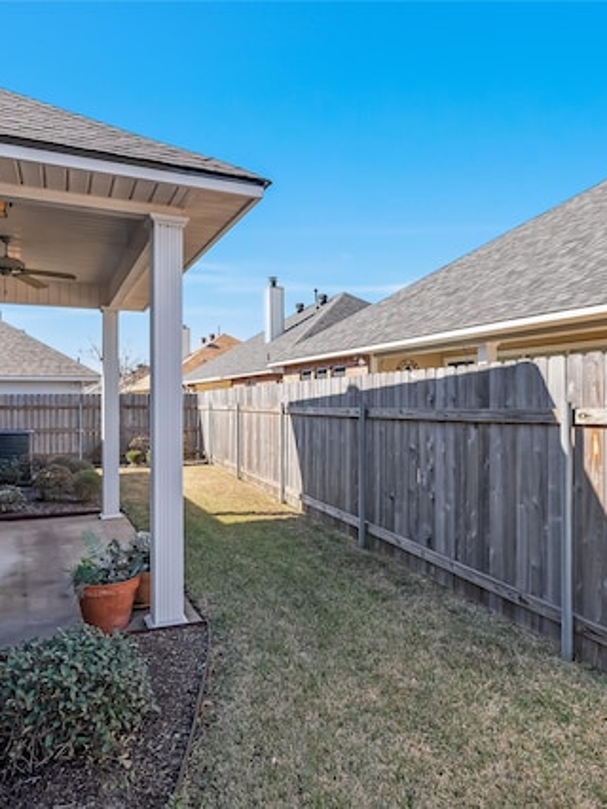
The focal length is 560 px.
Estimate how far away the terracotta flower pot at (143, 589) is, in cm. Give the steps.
Opposite edges: (143, 571), (142, 609)
True size ~ 31.6 cm
Size in pixels = sqrt((143 - 142)**2 + (609 - 571)**2) = 38 px
Distance = focal length * true size / size in pixels = 560 * 31.6 / 38 = 465.7 cm
